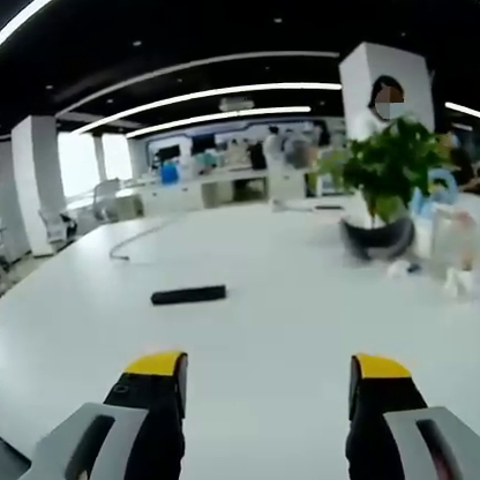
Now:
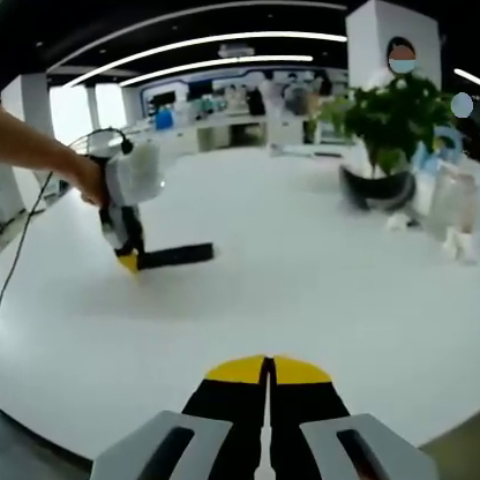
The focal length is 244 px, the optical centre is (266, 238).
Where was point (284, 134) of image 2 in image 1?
[286, 188]
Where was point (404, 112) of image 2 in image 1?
[398, 159]
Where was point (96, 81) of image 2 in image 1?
[103, 131]
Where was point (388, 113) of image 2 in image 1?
[383, 163]
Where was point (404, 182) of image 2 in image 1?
[403, 229]
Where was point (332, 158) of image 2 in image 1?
[333, 211]
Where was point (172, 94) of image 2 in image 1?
[176, 147]
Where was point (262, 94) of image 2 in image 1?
[263, 147]
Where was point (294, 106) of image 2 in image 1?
[294, 159]
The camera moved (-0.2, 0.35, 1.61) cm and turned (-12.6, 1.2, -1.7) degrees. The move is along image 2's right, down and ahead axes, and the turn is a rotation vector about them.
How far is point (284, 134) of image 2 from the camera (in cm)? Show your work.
Match in image 1: (286, 188)
Lens distortion: too large to triangulate
Depth ≈ 258.1 cm
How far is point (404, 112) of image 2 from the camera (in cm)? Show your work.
Match in image 1: (398, 159)
Lens distortion: too large to triangulate
Depth ≈ 39.7 cm
